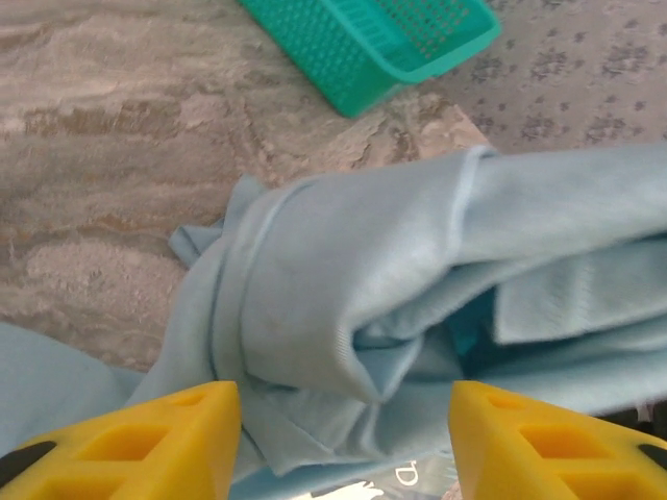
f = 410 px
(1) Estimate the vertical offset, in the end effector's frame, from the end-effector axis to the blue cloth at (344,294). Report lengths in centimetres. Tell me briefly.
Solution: It's 2.6 cm up.
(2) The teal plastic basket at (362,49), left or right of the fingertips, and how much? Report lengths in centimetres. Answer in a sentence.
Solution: Centering the tool tip on the teal plastic basket at (362,49) calls for a sideways translation of 1.6 cm to the right.
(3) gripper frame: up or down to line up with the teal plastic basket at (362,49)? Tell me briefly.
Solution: Shift up.
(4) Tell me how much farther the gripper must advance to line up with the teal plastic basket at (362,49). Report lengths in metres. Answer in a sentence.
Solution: Counting only the direction the gripper points, the teal plastic basket at (362,49) is ahead of the jaw tips by 0.345 m.
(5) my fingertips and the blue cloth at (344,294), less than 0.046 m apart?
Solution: Yes.
